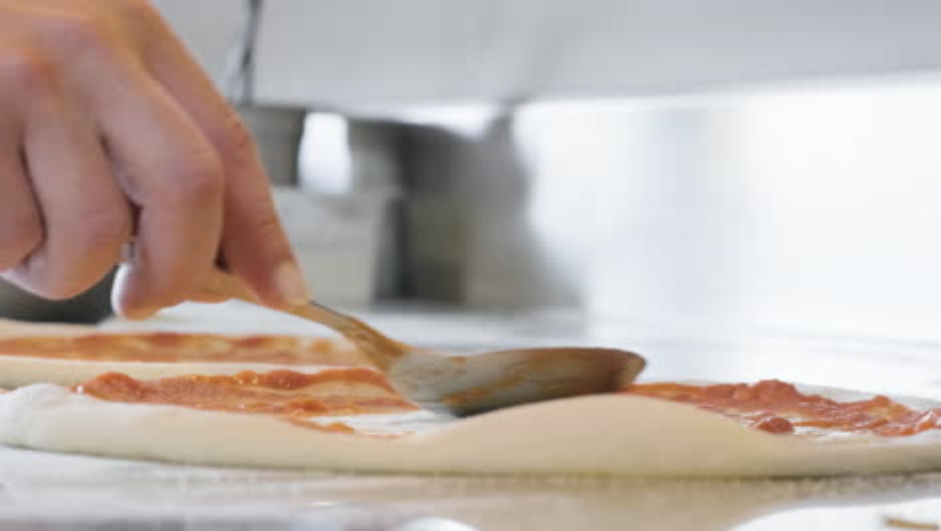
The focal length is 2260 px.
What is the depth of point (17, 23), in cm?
61.9
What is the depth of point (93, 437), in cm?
62.4
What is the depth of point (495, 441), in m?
0.608
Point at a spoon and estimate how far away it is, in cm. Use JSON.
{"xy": [467, 373], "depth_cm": 68.9}
